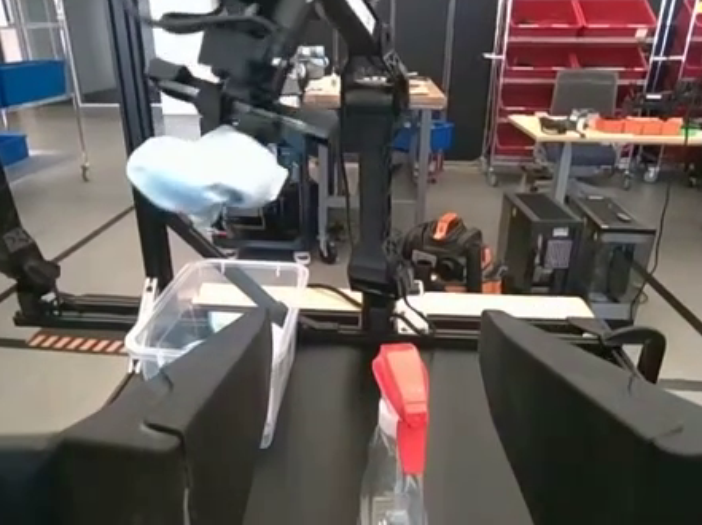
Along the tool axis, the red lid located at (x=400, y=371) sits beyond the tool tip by 19.3 cm.
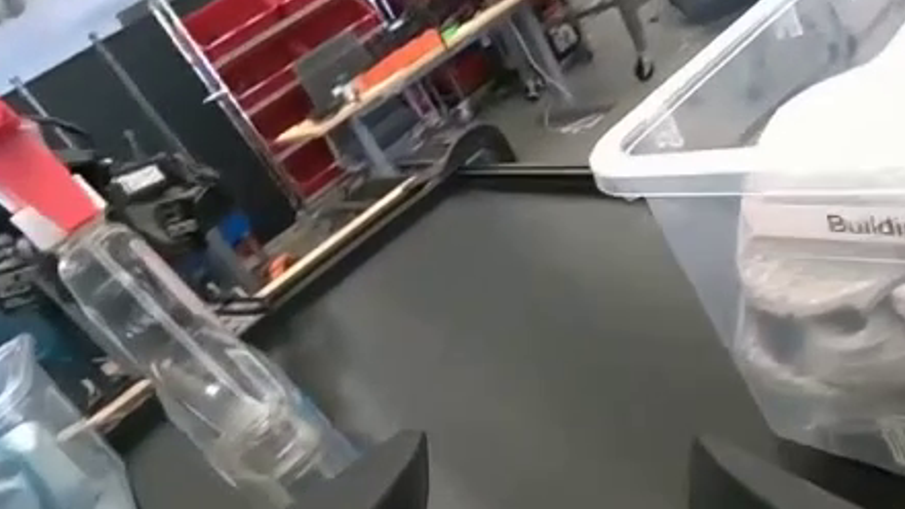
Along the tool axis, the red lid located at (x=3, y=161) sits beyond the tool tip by 14.8 cm.
